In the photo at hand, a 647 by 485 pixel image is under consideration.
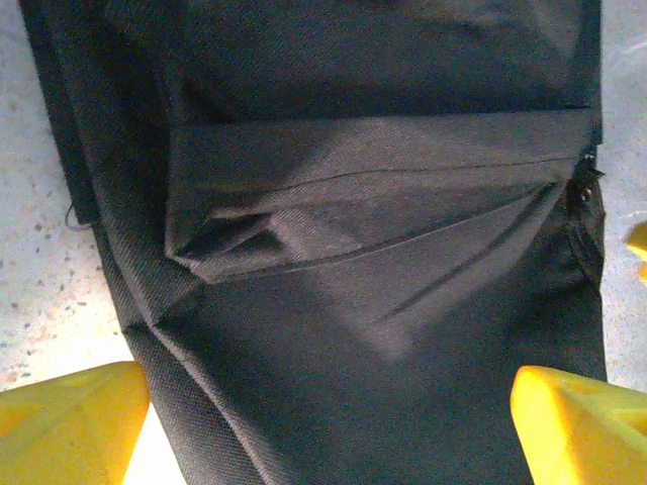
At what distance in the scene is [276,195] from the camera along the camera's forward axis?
133mm

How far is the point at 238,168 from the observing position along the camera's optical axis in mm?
123

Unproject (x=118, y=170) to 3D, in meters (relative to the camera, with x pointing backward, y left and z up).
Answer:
(-0.122, 0.064, 0.022)

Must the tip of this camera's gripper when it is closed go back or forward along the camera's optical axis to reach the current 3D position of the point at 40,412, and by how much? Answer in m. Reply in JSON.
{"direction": "back", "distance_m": 0.025}

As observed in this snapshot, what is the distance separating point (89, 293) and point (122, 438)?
0.09 metres

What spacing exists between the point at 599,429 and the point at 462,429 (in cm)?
16.3

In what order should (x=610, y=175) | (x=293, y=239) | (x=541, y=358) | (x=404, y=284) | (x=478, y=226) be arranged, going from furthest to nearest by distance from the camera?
(x=610, y=175) > (x=541, y=358) > (x=478, y=226) > (x=404, y=284) > (x=293, y=239)

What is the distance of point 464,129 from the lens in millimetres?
145

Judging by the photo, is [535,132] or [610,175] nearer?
[535,132]

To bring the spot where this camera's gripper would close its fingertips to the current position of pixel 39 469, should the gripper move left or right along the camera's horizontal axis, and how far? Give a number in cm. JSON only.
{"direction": "left", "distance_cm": 4.6}

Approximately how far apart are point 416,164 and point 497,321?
0.14m

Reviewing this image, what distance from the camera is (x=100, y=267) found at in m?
0.16

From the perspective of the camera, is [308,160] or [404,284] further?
[404,284]

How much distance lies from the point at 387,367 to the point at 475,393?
0.226 ft

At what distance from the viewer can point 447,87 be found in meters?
0.17

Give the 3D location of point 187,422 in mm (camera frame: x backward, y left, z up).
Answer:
(-134, 47, -62)

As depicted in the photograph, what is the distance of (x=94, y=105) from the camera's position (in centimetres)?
12.0

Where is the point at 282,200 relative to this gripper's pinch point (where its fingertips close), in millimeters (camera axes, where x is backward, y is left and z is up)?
(-42, 15, 48)

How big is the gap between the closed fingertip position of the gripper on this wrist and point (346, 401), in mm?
88

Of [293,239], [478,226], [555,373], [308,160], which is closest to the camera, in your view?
[555,373]

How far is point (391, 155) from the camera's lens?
0.14 m

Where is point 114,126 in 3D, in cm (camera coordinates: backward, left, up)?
(-12.2, 6.5, 3.6)

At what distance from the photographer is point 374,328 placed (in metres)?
0.18

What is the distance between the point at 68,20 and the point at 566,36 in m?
0.21

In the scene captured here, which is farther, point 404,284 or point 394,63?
point 404,284

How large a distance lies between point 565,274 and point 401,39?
204mm

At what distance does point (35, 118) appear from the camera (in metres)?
0.15
